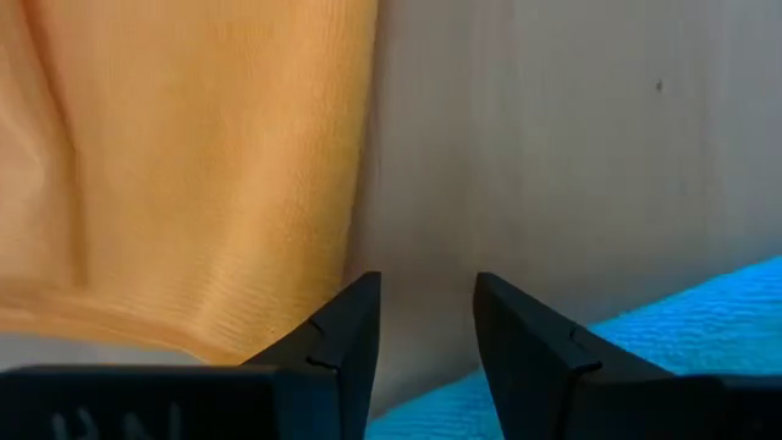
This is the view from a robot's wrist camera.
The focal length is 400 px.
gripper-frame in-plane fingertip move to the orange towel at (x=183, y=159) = Left by 74 mm, then up by 33 mm.
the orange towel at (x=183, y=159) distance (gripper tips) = 84 mm.
